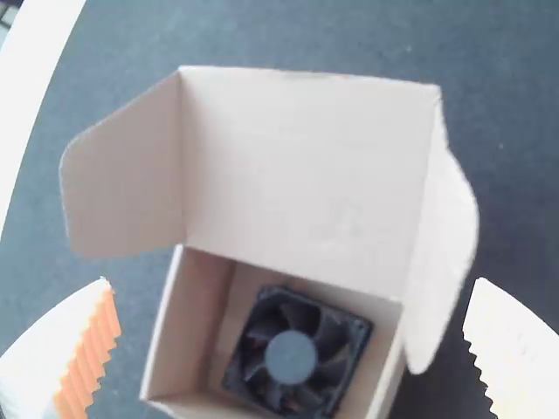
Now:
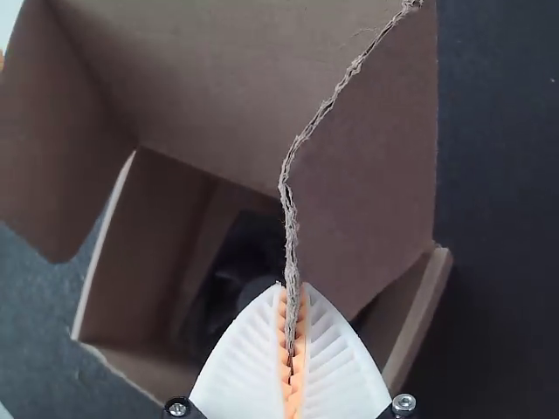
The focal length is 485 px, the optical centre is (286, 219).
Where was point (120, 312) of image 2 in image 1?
[176, 371]
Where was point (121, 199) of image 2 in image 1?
[173, 287]
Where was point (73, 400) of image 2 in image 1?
out of view
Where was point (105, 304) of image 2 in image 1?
[165, 366]
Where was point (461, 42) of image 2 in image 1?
hidden
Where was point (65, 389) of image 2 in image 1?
out of view
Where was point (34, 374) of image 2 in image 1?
out of view
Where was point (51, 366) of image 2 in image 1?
out of view
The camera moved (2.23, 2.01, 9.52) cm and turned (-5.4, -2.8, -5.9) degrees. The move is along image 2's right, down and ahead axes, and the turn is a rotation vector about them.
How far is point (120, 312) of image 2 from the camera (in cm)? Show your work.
Match in image 1: (176, 371)
Lens distortion: too large to triangulate
Depth ≈ 27.4 cm
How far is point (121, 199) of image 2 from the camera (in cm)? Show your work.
Match in image 1: (173, 287)
Lens distortion: too large to triangulate
Depth ≈ 25.1 cm
